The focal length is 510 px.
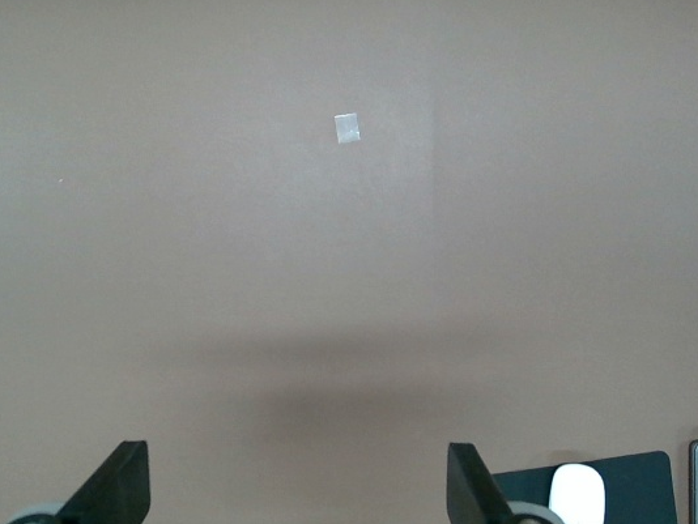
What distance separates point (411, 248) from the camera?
56.3 cm

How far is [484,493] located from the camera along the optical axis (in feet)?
0.389

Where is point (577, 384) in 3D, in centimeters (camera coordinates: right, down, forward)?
(25.4, 13.7, 57.1)

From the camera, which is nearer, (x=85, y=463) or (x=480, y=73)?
(x=480, y=73)

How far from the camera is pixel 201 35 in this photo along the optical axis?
1.791 feet

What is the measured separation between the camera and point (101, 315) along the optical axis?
0.571 meters

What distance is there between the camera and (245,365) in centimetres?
57.4

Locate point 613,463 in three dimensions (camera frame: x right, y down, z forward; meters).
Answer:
(0.293, 0.223, 0.568)

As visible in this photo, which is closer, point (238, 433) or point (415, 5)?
point (415, 5)

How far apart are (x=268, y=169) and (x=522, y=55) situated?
298 mm

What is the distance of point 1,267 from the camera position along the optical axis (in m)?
0.568

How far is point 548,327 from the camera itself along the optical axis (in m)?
0.567

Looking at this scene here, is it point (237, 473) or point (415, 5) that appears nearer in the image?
point (415, 5)

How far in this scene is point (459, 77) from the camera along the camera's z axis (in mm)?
548

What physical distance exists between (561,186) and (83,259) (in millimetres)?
540

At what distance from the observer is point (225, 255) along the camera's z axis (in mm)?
565

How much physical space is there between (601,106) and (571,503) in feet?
1.416

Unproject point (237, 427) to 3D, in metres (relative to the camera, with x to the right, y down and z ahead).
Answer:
(-0.129, 0.192, 0.580)

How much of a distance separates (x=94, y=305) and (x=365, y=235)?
1.051 ft

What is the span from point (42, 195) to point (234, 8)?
301 millimetres

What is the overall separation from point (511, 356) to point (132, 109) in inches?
19.84
